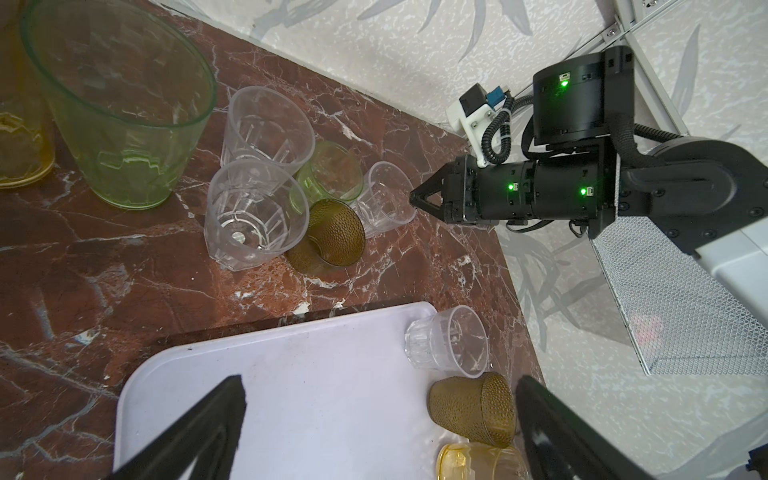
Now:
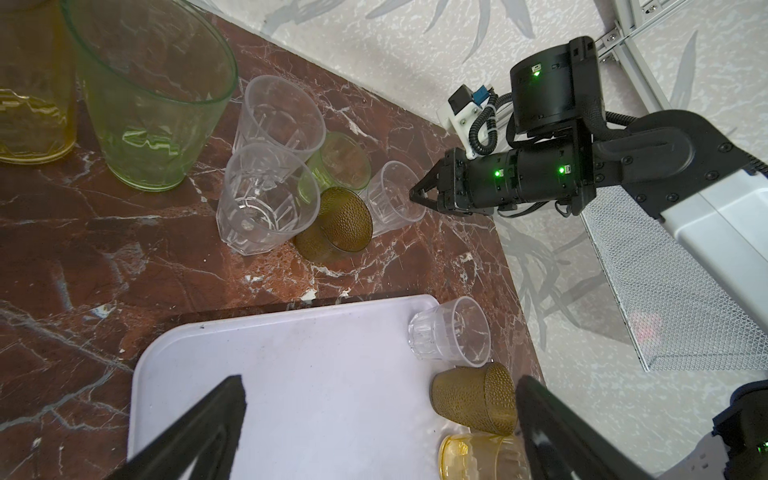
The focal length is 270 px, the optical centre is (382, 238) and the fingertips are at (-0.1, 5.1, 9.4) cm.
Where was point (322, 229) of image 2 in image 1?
[313, 242]
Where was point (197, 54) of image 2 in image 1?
[176, 67]
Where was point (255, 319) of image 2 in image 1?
[246, 337]
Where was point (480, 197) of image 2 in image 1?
[489, 208]
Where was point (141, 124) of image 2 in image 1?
[115, 148]
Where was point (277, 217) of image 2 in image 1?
[267, 230]
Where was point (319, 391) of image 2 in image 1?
[313, 406]
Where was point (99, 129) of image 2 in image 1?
[74, 152]
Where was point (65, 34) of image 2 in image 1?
[25, 58]
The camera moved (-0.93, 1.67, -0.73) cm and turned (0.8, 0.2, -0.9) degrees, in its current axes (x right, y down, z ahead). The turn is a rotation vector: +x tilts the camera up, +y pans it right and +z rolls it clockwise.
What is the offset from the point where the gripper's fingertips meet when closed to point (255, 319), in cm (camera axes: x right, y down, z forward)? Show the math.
Match in image 1: (246, 337)
Lens distortion: small
Without the rotation = (246, 337) rotated by (-0.8, -0.2, 0.9) degrees = (243, 339)
Parallax in y = 339 - 319 = 20 px
Pixels from centre = 339 - 238 = 101 px
Depth = (focal length × move down - pixels from centre × move ahead) / parallax = (270 × 1.67 - 101 × (-0.73)) / 20 = (450.9 - (-73.73)) / 20 = 524.63 / 20 = 26.2 cm
Right of the camera ≈ -12.3 cm
Down from the camera ≈ 7.3 cm
Offset = (right, down, depth) - fingertips = (-12.3, 7.3, 26.2) - (-0.1, 5.1, 9.4) = (-12.2, 2.2, 16.8) cm
Would the fingertips close on that exact spot? no
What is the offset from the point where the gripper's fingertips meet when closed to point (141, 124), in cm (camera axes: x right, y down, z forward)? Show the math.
Match in image 1: (115, 148)
Lens distortion: small
Without the rotation = (115, 148) rotated by (-0.8, -0.2, 0.9) degrees = (116, 148)
Parallax in x = 116 - 141 = -25 px
Pixels from centre = 116 - 382 = -266 px
Depth = (focal length × move right - pixels from centre × move ahead) / parallax = (270 × (-0.93) - (-266) × (-0.73)) / (-25) = (-251.1 - 194.18) / (-25) = -445.28 / (-25) = 17.8 cm
Right of the camera ≈ -16.0 cm
Down from the camera ≈ -7.1 cm
Offset = (right, down, depth) - fingertips = (-16.0, -7.1, 17.8) - (-0.1, 5.1, 9.4) = (-15.9, -12.2, 8.4) cm
Would the fingertips close on that exact spot? no
